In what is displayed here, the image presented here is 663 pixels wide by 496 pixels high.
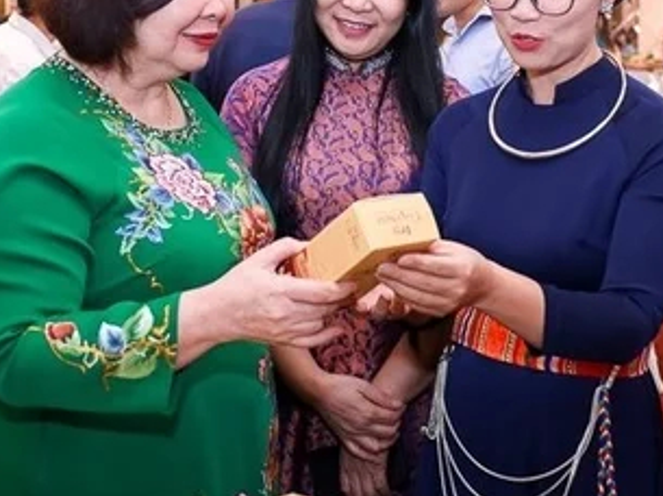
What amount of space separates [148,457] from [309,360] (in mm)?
468

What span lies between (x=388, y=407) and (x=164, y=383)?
0.61 m

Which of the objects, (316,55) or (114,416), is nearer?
(114,416)

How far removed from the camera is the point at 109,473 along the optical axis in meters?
1.63

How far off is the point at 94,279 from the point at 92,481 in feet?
0.88

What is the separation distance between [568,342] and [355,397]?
1.68 ft

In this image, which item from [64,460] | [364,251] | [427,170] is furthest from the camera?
[427,170]

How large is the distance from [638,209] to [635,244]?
0.16 ft

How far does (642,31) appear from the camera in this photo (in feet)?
60.9

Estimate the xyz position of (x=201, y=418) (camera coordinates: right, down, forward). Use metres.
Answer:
(-0.17, 0.22, 1.66)

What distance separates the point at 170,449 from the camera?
1.64 metres

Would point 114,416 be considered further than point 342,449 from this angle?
No

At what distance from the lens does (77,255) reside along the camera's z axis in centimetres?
150

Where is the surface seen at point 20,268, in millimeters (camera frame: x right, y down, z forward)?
(-360, 22, 1475)

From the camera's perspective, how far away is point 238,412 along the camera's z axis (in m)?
1.70

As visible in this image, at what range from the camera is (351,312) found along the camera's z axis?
2112mm

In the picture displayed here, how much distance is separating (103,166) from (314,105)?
72 centimetres

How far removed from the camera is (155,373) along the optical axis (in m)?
1.49

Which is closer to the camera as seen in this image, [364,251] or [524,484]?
[364,251]

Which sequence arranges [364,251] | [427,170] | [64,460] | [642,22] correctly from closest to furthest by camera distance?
[364,251] → [64,460] → [427,170] → [642,22]

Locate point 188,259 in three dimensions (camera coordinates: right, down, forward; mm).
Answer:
(-180, 14, 1587)

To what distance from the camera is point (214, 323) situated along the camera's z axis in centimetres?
147

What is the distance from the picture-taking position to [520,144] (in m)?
1.75
